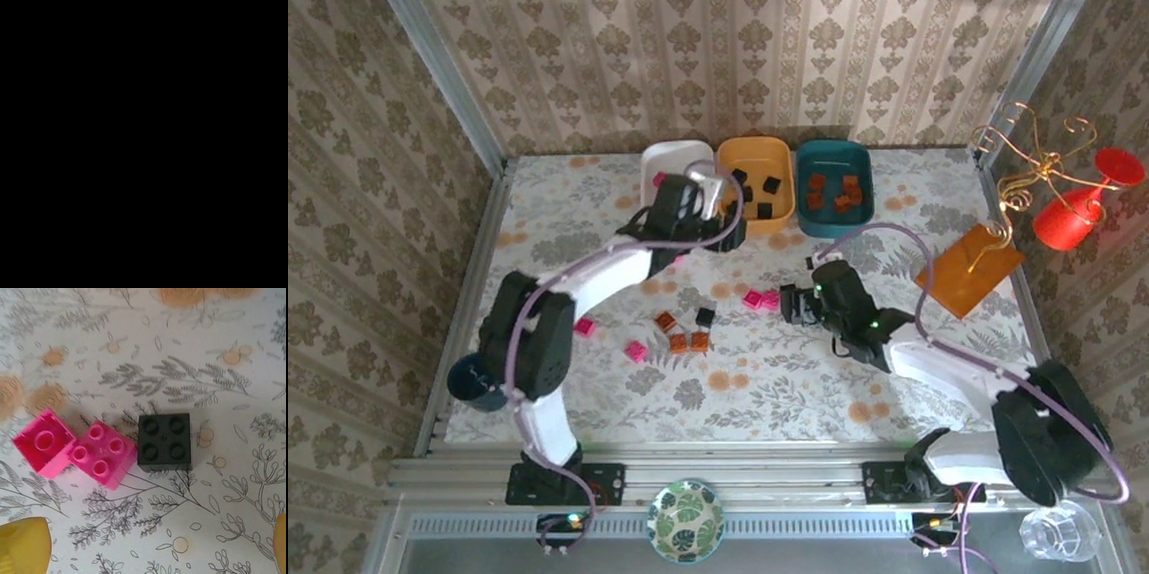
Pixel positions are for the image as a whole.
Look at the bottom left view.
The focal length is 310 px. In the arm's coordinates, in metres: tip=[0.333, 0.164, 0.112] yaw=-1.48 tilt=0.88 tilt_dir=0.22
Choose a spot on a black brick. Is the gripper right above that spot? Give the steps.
Black brick: at (164, 441)
Where the gripper would land: (187, 542)
Error right in the image: about -0.009 m
Error up in the image: about 0.055 m
Image right, in the arm's axes = (cos(yaw), sin(yaw)) = (cos(-1.48), sin(-1.48)) = (0.091, -0.996)
Image up, in the arm's axes = (-sin(yaw), cos(yaw)) = (0.996, 0.091)
Move = error right * image right + error up * image up = -0.009 * (0.091, -0.996) + 0.055 * (0.996, 0.091) = (0.054, 0.014) m
Goal = tip + move = (0.333, 0.164) + (0.054, 0.014) = (0.387, 0.178) m
Length of the move = sqrt(0.054^2 + 0.014^2) = 0.056 m
Lined up (within 0.02 m)? 0.056 >= 0.02, so no
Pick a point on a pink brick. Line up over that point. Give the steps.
Pink brick: at (102, 453)
Where the gripper would land: (187, 542)
Error right in the image: about -0.047 m
Error up in the image: about 0.050 m
Image right, in the arm's axes = (cos(yaw), sin(yaw)) = (cos(-1.48), sin(-1.48)) = (0.091, -0.996)
Image up, in the arm's axes = (-sin(yaw), cos(yaw)) = (0.996, 0.091)
Move = error right * image right + error up * image up = -0.047 * (0.091, -0.996) + 0.050 * (0.996, 0.091) = (0.046, 0.051) m
Goal = tip + move = (0.333, 0.164) + (0.046, 0.051) = (0.379, 0.215) m
Length of the move = sqrt(0.046^2 + 0.051^2) = 0.069 m
Lined up before moving (within 0.02 m)? 0.069 >= 0.02, so no
